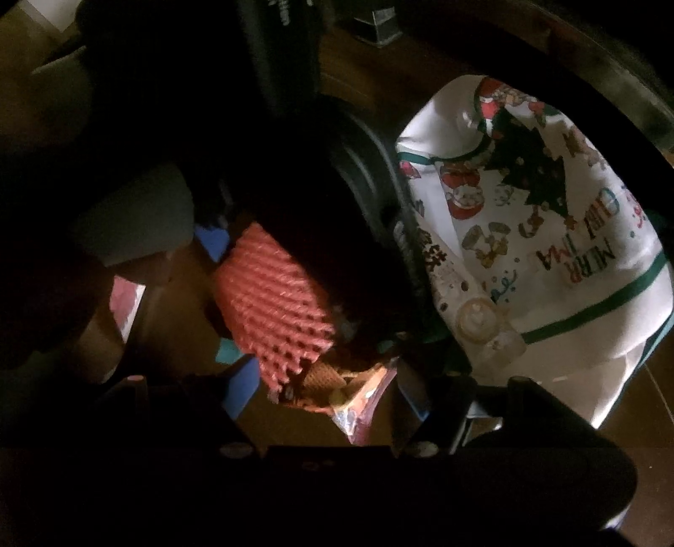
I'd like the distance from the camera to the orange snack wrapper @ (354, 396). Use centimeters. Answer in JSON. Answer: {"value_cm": 15}
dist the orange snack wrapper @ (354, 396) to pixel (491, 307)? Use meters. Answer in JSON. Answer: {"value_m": 0.08}
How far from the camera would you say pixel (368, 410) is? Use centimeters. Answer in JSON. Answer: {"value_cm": 16}
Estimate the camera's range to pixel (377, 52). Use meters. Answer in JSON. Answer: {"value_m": 0.23}
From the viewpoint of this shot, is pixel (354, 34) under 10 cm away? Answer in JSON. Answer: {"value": false}
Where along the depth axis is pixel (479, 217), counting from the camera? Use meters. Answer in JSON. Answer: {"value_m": 0.16}
